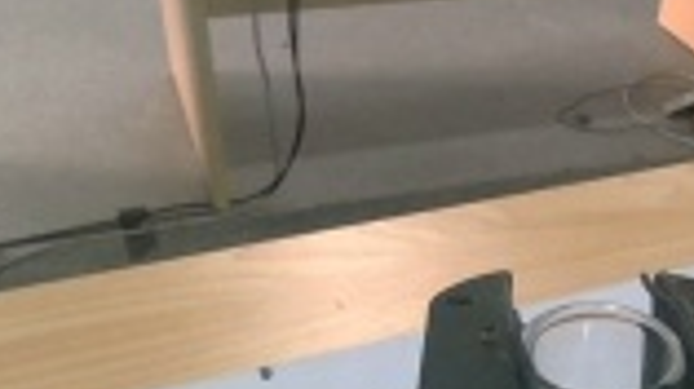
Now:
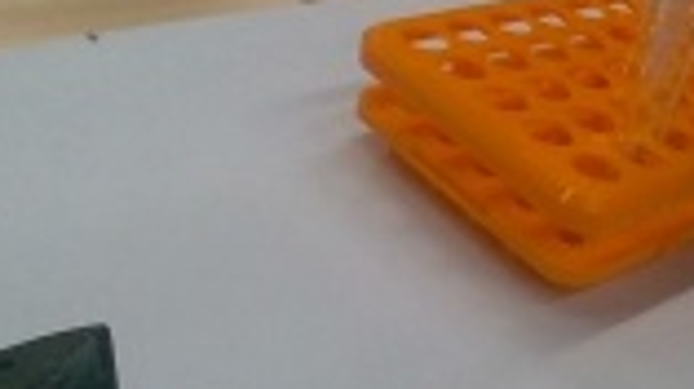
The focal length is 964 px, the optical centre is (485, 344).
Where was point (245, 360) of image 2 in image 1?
out of view
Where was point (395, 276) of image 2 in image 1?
out of view
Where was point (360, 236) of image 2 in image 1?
out of view
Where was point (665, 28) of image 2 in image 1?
out of view
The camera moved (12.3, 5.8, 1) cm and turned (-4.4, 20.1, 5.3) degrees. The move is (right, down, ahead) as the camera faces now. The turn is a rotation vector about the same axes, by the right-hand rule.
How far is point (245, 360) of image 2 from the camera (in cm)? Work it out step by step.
In image 1: out of view, so can't triangulate
Depth by eye ≈ 28.5 cm
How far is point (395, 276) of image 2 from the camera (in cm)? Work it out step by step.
In image 1: out of view, so can't triangulate
Depth by eye ≈ 32.9 cm
